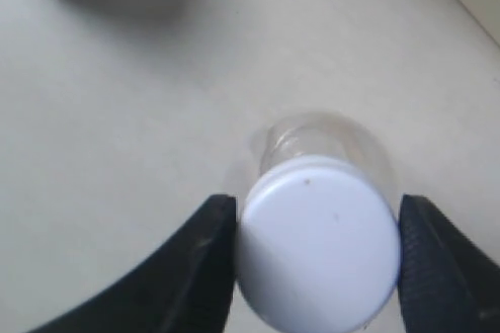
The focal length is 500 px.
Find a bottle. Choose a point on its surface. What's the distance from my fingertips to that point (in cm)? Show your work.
Where the fingertips would meet: pixel (320, 231), depth ≈ 12.0 cm
Bottle: pixel (318, 241), depth ≈ 10.8 cm
Forward = object depth - fingertip depth = 10.8 - 12.0 = -1.2 cm
Right of the fingertips ≈ 0.0 cm
Down from the fingertips ≈ -0.1 cm
Distance = √(forward² + right² + down²) = √((-1.2)² + 0.0² + (-0.1)²) = 1.2 cm
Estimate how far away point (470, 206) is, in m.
0.265
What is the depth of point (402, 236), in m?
0.114
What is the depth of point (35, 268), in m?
0.260
